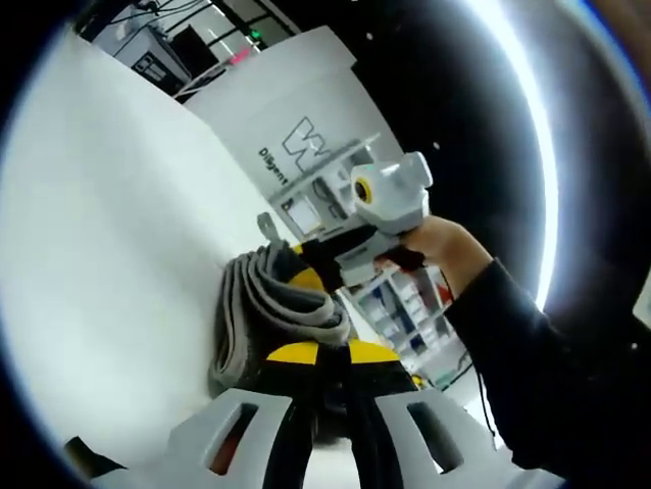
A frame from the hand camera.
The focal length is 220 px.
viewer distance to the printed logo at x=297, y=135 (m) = 2.4
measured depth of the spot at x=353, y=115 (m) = 2.5
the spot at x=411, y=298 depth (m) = 2.9
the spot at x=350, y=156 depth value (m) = 2.6
